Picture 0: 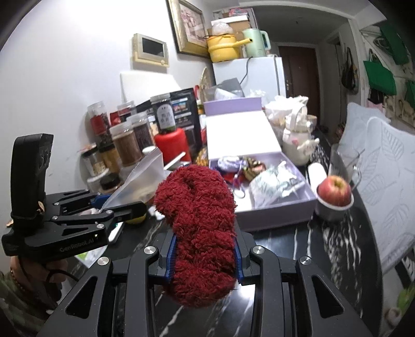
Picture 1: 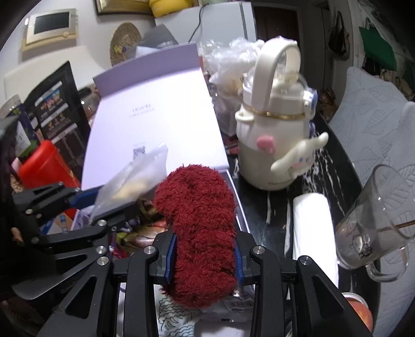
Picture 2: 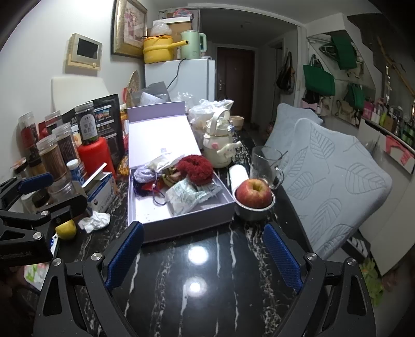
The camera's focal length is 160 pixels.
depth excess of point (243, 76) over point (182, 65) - 2276 mm
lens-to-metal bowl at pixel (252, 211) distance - 307 mm
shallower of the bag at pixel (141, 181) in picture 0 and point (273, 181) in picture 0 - The bag at pixel (141, 181) in picture 0
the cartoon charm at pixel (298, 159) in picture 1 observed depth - 148 mm
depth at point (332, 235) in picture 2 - 303 mm
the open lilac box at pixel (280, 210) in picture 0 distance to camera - 266 mm
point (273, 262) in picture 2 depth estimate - 257 mm
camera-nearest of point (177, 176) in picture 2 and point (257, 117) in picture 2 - Point (177, 176) in picture 2
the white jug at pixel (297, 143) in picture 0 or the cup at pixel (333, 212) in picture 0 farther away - The white jug
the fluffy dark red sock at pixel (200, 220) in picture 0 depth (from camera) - 89 mm
